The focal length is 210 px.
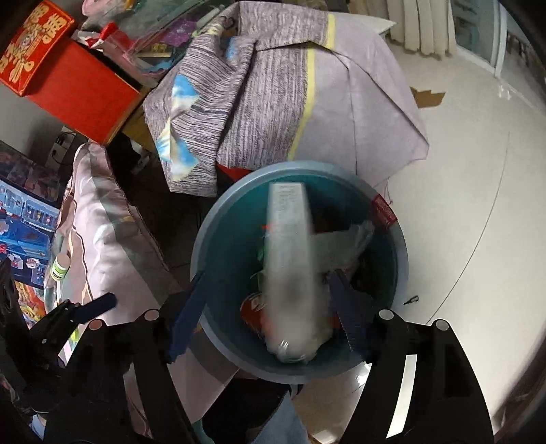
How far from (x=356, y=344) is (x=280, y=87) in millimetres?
271

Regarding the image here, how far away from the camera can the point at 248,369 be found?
6.84 inches

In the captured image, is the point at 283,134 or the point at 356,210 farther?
the point at 283,134

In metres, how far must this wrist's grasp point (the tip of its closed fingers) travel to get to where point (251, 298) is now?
0.129

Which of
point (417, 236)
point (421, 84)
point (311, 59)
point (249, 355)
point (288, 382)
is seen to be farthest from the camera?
point (421, 84)

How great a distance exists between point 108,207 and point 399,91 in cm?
54.5

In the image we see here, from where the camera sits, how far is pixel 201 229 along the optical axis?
0.806 feet

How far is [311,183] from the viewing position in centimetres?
23.3

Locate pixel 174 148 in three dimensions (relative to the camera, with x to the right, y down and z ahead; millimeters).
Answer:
(-127, -95, 246)

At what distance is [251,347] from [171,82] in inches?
16.88

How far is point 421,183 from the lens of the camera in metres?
0.529

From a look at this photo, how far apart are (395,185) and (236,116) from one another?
1.798ft

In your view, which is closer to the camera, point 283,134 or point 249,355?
point 249,355

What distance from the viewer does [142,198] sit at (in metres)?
0.608

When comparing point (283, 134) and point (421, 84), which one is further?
point (421, 84)

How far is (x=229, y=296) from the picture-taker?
27.3 centimetres

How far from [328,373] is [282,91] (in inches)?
12.38

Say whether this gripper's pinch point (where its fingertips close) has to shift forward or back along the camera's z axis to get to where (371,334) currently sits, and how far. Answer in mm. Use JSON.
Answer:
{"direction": "back", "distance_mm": 65}

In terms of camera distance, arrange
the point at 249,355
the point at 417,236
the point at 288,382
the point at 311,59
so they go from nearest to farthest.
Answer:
the point at 288,382 → the point at 249,355 → the point at 311,59 → the point at 417,236

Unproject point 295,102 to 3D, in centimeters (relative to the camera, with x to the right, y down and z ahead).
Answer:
(3.1, -14.7, 23.2)

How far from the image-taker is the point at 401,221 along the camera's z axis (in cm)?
53.2

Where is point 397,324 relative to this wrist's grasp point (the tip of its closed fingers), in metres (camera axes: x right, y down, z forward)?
(0.049, 0.004, -0.066)

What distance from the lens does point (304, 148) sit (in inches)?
11.34

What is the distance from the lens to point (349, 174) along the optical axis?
19.6 centimetres

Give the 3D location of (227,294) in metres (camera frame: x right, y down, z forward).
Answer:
(-0.059, 0.101, 0.270)

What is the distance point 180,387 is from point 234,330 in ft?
0.330

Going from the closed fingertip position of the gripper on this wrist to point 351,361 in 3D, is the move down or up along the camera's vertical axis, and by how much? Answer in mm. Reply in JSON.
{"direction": "down", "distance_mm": 90}
